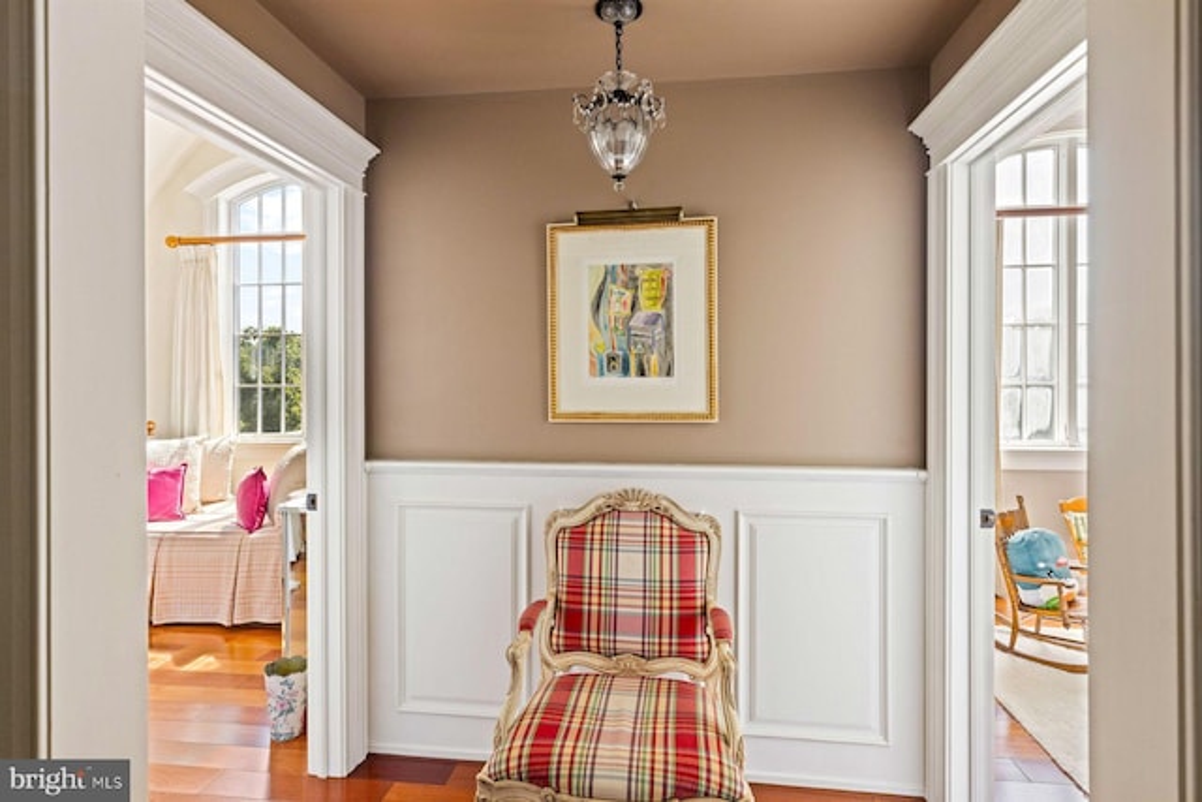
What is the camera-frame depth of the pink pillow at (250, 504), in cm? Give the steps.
Opposite edges: (252, 470), (252, 533)
True size parallel to the image plane ~ 37.1 cm
Size in the image = 533 - 470 = 63 px
Focal length ~ 690 px
Depth = focal length * true size / size in the image = 690 * 37.1 / 63 = 406.3 cm
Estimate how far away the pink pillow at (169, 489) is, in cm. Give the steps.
Opposite edges: (166, 466), (166, 521)
True size parallel to the image plane ~ 34.3 cm
Size in the image = 521 - 466 = 55 px
Depth = focal length * true size / size in the image = 690 * 34.3 / 55 = 430.3 cm
